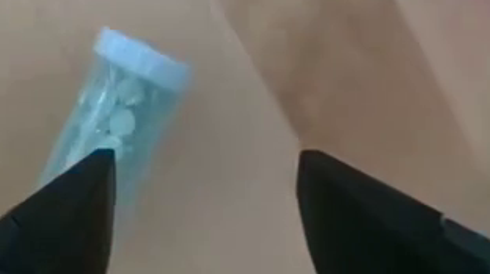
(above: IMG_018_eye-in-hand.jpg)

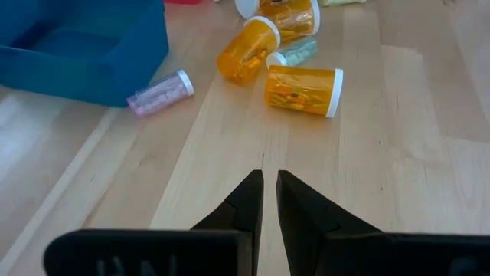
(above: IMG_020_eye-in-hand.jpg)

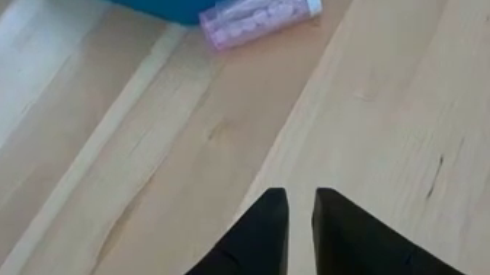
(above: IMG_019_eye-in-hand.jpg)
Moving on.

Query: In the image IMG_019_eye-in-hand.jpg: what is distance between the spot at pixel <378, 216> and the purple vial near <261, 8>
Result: Between the spot at pixel <378, 216> and the purple vial near <261, 8>, the distance is 12.1 centimetres.
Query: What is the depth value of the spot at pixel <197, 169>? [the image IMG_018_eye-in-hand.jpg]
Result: From where the picture was taken, the spot at pixel <197, 169> is about 15.4 centimetres away.
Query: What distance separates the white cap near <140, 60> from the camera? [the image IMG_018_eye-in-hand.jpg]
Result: The estimated depth of the white cap near <140, 60> from the camera is 12.1 centimetres.
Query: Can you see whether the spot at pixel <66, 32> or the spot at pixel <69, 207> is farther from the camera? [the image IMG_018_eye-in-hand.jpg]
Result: Checking the spot at pixel <66, 32> against the spot at pixel <69, 207>, the farther from the camera turns out to be the spot at pixel <66, 32>.
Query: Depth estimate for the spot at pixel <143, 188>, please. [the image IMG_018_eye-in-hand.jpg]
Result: Relative to the camera, the spot at pixel <143, 188> sits at a depth of 15.0 centimetres.
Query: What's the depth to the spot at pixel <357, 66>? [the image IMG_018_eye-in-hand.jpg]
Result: The spot at pixel <357, 66> has a depth from the camera of 16.2 centimetres.
